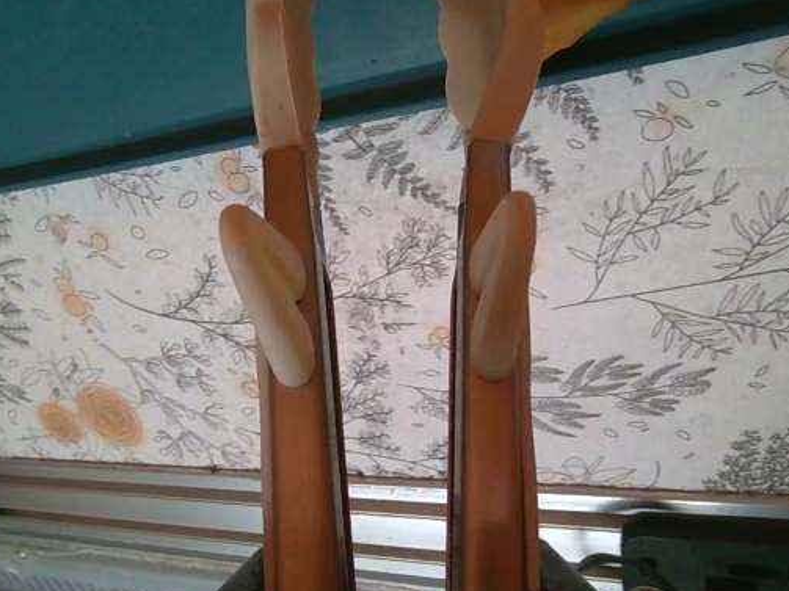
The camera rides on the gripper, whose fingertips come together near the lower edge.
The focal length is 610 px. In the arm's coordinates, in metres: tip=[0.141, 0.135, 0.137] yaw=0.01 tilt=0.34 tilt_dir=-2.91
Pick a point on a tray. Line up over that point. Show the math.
Tray: pixel (18, 87)
Spot straight below the gripper: (401, 570)
Gap right in the image ≈ -0.189 m
Gap up in the image ≈ 0.054 m
Image right, in the arm's axes = (cos(yaw), sin(yaw)) = (cos(0.01), sin(0.01)) = (1.000, 0.010)
Image up, in the arm's axes = (-sin(yaw), cos(yaw)) = (-0.010, 1.000)
Move = gap right * image right + gap up * image up = -0.189 * (1.000, 0.010) + 0.054 * (-0.010, 1.000) = (-0.190, 0.052) m
Goal = tip + move = (0.141, 0.135) + (-0.190, 0.052) = (-0.049, 0.187) m
Distance to move = sqrt((-0.190)^2 + 0.052^2) = 0.197 m
Lined up to begin with (within 0.02 m)? 0.197 >= 0.02, so no
